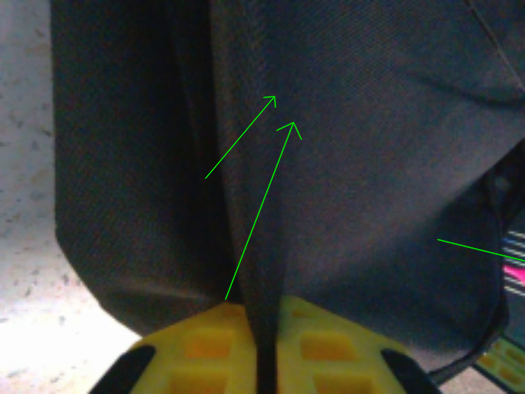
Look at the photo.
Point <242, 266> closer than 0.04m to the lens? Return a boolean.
False
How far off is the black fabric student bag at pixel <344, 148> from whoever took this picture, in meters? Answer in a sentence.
In this image, the depth of the black fabric student bag at pixel <344, 148> is roughly 0.118m.
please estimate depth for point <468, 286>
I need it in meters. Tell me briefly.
In camera coordinates, point <468, 286> has a depth of 0.187m.
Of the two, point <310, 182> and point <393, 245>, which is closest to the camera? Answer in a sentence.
Weighing point <310, 182> against point <393, 245> for camera distance, the nearer is point <310, 182>.
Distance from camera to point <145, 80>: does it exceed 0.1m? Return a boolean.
False
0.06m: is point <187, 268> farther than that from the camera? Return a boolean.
True
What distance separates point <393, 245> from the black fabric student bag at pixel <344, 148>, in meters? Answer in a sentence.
Measured point to point, point <393, 245> and the black fabric student bag at pixel <344, 148> are 0.064m apart.
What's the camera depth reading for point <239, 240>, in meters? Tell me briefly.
In this image, the depth of point <239, 240> is roughly 0.075m.
